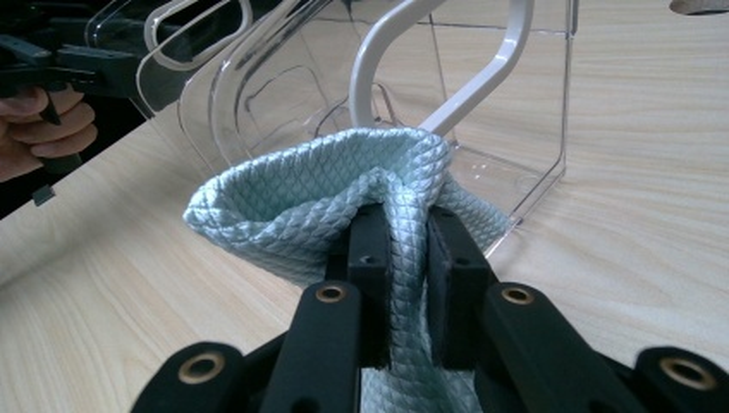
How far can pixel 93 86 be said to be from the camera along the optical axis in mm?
212

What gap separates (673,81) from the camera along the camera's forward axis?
0.780ft

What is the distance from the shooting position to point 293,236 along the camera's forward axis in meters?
0.093

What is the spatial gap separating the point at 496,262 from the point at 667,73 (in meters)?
0.186

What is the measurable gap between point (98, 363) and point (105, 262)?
0.103m

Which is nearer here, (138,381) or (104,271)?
(138,381)

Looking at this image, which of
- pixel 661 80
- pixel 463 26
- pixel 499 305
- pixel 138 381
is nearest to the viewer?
pixel 499 305

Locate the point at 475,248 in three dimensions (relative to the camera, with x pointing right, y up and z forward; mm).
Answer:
(23, -9, 78)

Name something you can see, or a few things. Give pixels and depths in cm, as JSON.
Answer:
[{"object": "pale green quilted cloth", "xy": [317, 207], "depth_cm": 9.7}]

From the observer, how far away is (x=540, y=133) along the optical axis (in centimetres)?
24.4

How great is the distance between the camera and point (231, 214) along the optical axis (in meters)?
0.093

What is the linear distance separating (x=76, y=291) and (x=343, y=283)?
312mm

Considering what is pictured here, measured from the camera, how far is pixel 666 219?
17.5cm

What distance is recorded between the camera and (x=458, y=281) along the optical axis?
0.234ft

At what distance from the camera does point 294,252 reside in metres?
0.095

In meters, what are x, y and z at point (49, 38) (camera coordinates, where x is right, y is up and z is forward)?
(-0.206, 0.110, 0.244)

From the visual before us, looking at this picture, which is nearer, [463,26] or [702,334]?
[702,334]

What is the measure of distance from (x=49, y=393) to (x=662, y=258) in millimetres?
338
